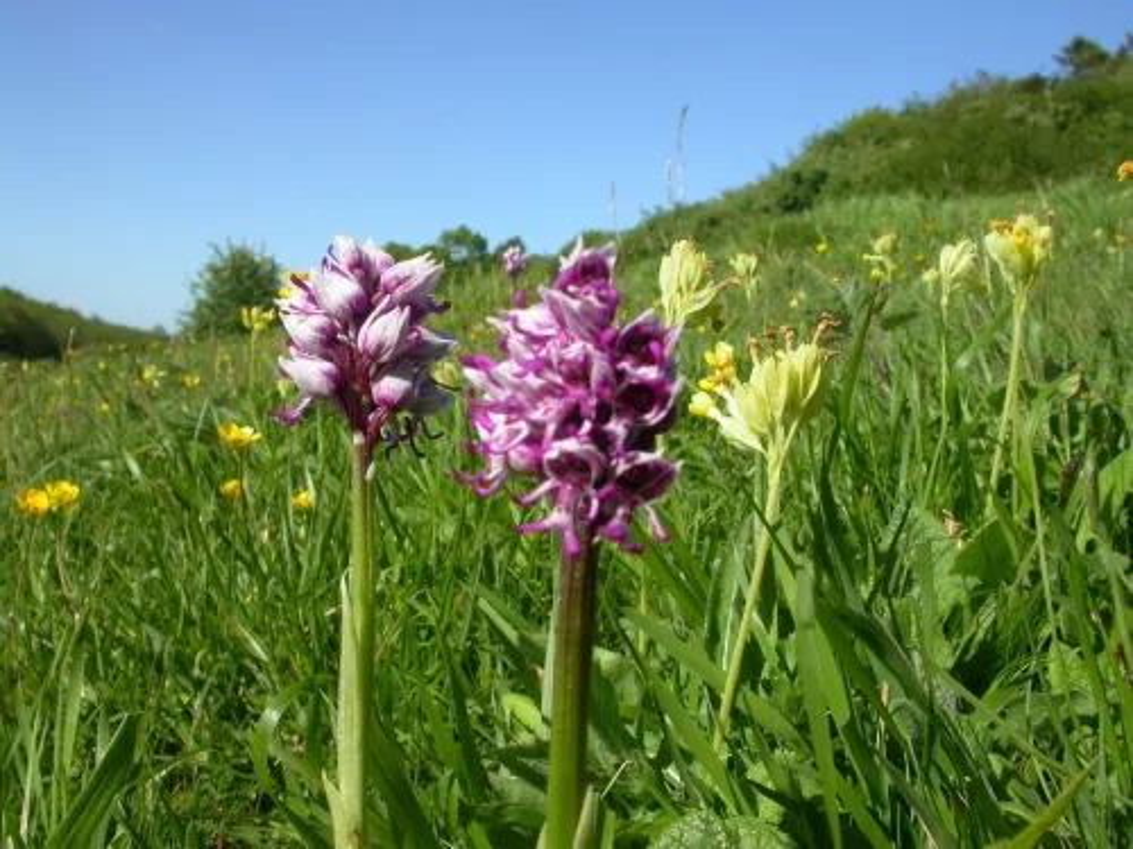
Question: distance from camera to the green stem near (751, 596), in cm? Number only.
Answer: 39.2

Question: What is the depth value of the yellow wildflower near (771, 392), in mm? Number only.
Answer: 410

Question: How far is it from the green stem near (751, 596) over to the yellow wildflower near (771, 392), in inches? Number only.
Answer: 2.2

